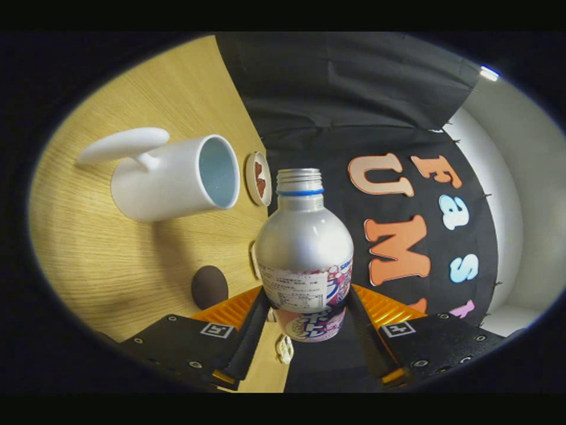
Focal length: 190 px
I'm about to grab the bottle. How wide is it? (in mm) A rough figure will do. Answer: 58
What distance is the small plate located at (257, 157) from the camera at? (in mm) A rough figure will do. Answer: 545
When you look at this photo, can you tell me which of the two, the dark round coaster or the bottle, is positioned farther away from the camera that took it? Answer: dark round coaster
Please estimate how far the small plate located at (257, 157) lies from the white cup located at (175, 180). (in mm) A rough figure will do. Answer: 478
